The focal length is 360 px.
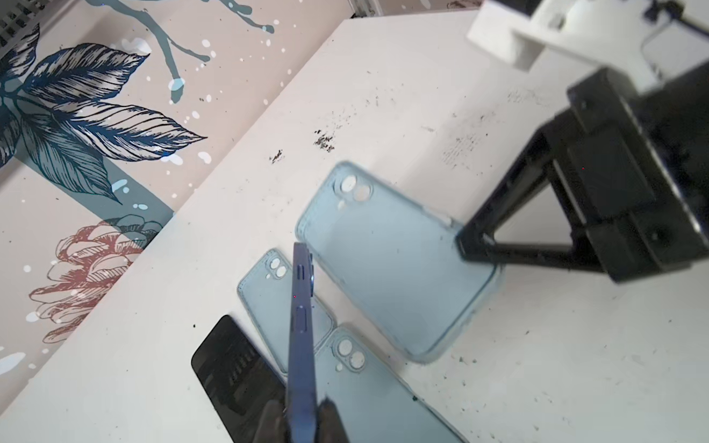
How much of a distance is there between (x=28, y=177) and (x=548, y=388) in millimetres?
691

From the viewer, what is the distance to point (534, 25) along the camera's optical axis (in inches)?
7.13

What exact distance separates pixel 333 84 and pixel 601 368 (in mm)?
527

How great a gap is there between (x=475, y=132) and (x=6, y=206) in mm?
675

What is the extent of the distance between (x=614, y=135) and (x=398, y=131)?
37.6cm

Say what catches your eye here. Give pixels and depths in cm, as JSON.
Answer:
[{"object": "black phone", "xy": [231, 376], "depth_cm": 38.5}]

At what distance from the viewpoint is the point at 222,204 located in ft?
1.927

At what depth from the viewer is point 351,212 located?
10.91 inches

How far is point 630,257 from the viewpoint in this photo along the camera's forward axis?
0.453ft

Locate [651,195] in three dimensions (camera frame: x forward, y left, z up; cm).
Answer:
(12.9, -9.0, 0.8)

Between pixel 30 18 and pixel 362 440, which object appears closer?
pixel 362 440

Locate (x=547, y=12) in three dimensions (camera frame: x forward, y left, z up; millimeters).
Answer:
(178, -85, 89)

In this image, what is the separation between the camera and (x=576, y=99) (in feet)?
0.464

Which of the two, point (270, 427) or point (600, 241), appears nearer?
point (270, 427)

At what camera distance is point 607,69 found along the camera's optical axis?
5.38 inches

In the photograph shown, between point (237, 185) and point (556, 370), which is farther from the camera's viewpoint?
point (237, 185)

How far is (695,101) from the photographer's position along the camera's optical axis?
0.462 ft

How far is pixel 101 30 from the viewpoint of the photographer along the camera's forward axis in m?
0.498
